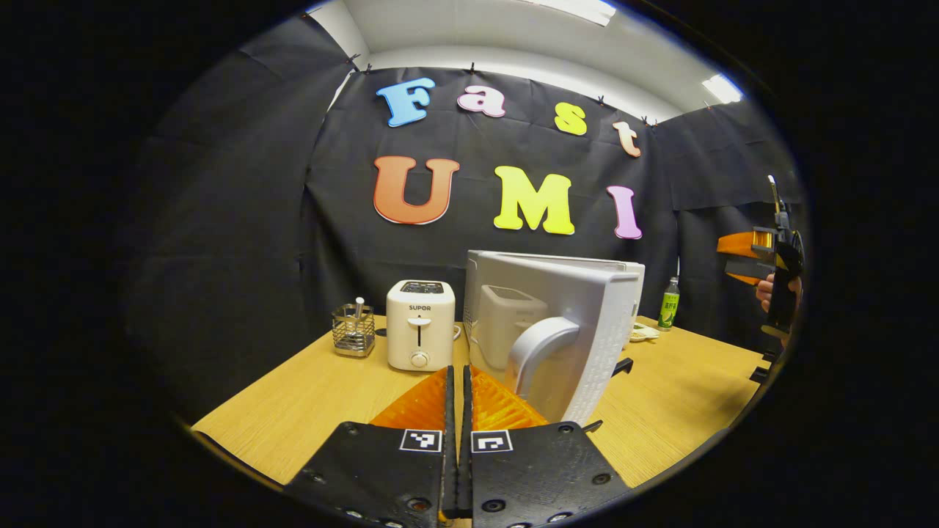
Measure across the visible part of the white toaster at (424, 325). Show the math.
True span ≈ 11.2 cm
Endpoints: (386, 325), (453, 325)
Span in pixels = 453 - 386 = 67 px
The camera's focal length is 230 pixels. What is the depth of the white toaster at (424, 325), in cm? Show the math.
Depth = focal length * true span / span in pixels = 230 * 11.2 / 67 = 38.4 cm
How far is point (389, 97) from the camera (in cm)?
71.2
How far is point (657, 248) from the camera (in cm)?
90.1
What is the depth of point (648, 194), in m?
0.895
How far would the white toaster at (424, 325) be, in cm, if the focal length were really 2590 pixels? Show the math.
Depth = focal length * true span / span in pixels = 2590 * 11.2 / 67 = 433.0 cm
